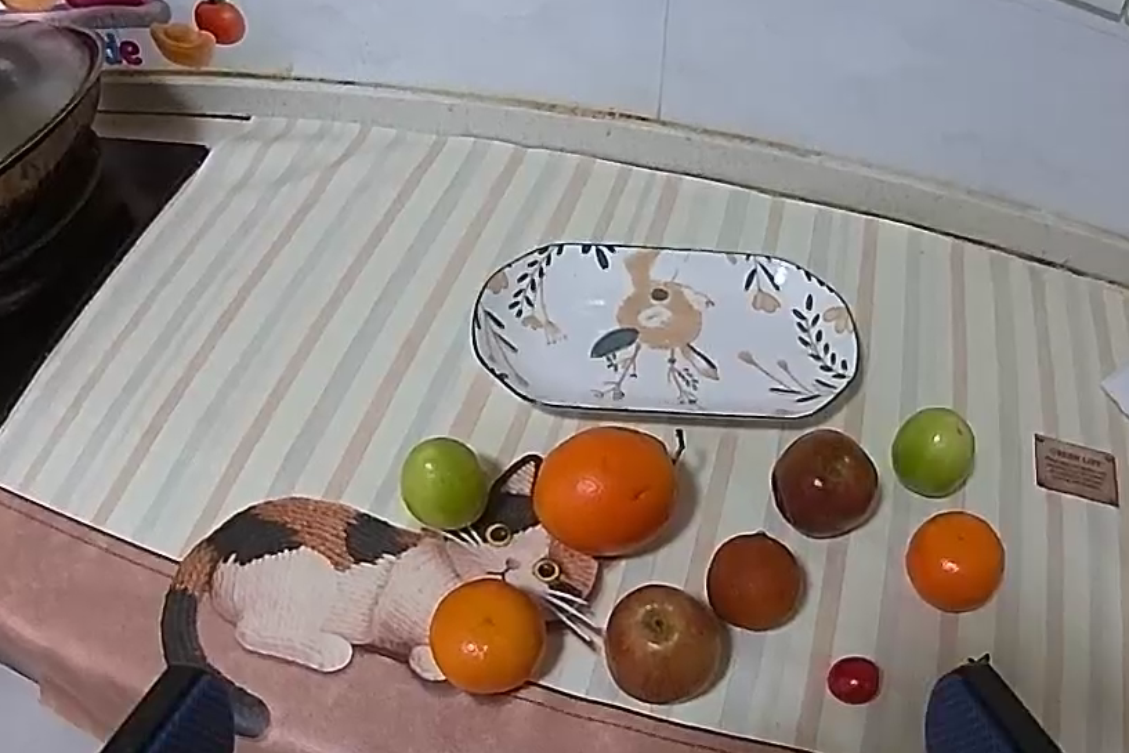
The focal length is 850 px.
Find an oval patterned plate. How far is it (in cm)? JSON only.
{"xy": [587, 329], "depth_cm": 61.8}
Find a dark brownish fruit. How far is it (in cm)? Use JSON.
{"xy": [665, 641], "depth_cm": 42.7}
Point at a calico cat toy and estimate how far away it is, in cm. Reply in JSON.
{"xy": [311, 585], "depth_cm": 50.5}
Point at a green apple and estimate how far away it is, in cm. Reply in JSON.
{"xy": [933, 448], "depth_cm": 50.9}
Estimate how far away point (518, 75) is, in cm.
71.5
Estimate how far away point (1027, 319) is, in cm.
64.1
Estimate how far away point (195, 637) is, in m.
0.48
